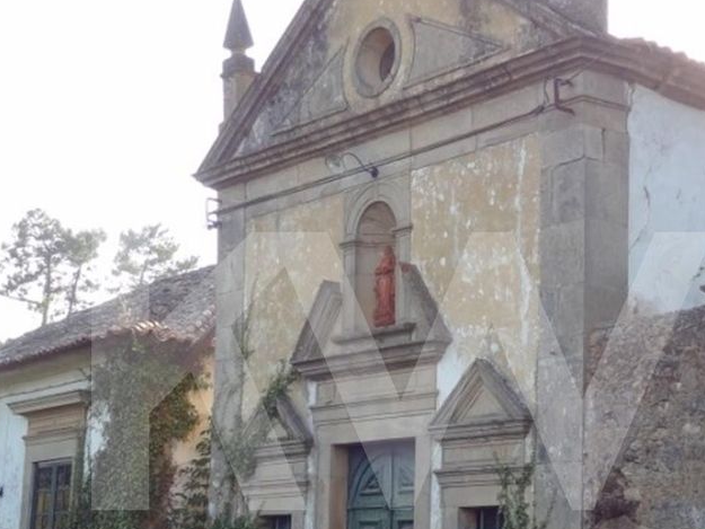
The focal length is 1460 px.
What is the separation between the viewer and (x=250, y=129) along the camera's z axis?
15.7 meters

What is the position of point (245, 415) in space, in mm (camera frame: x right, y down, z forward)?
(-1088, 1538, 14885)

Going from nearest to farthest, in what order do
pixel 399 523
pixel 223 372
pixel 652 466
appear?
1. pixel 652 466
2. pixel 399 523
3. pixel 223 372

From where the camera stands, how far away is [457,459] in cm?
1224

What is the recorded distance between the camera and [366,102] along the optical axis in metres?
14.1

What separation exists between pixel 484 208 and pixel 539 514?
8.93 ft

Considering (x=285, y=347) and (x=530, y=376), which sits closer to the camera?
(x=530, y=376)

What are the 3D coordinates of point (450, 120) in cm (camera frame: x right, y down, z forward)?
(87, -128, 1303)

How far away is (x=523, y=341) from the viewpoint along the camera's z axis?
39.0ft

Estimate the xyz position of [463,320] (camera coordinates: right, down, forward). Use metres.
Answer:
(0.95, 0.48, 12.50)

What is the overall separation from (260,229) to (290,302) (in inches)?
42.9

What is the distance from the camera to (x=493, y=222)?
12.4m

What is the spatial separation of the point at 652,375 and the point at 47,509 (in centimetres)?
919

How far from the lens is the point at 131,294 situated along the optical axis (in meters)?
20.3

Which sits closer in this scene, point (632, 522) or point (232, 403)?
point (632, 522)

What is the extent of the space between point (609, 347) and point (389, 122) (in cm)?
356

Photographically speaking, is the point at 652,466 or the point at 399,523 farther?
the point at 399,523

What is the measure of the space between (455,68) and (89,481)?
21.9ft

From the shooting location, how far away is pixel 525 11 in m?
12.4

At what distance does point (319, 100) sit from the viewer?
48.6ft

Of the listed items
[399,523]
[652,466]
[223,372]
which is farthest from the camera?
[223,372]

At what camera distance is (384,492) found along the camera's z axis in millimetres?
13228

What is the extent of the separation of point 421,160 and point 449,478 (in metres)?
2.95
